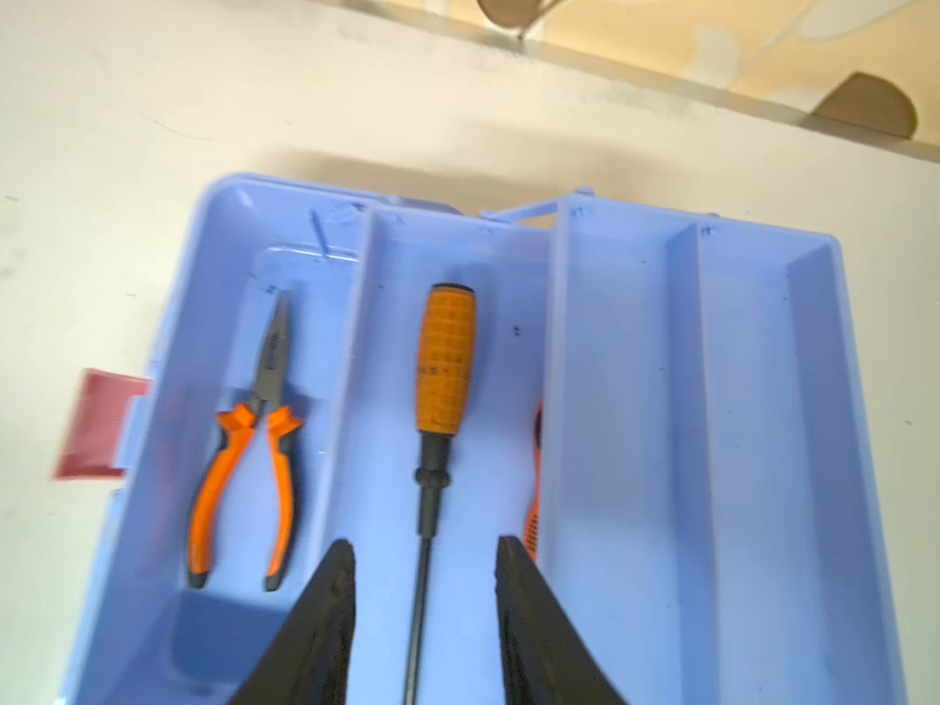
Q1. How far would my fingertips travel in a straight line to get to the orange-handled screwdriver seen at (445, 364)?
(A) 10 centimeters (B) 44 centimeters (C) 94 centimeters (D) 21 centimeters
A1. (A)

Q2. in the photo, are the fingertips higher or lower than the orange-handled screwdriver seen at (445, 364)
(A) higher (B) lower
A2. (B)

